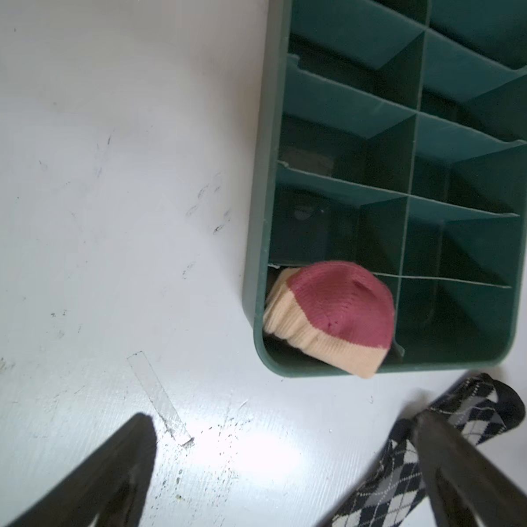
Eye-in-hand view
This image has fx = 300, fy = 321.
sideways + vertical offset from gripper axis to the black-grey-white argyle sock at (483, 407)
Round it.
Right 24cm, then down 22cm
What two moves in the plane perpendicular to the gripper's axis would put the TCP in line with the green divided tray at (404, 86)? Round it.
Right 10cm, then up 10cm
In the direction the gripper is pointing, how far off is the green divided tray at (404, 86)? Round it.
21cm
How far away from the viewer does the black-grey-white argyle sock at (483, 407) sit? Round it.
36cm
